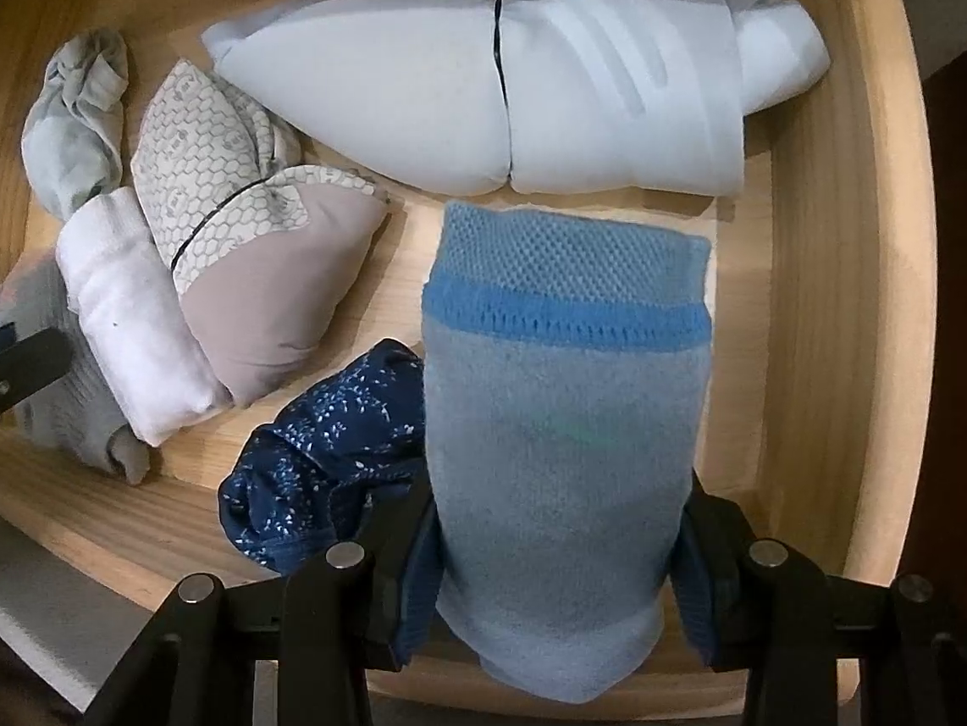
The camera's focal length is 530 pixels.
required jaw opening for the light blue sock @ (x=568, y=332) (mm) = 46
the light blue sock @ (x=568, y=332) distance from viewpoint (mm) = 73
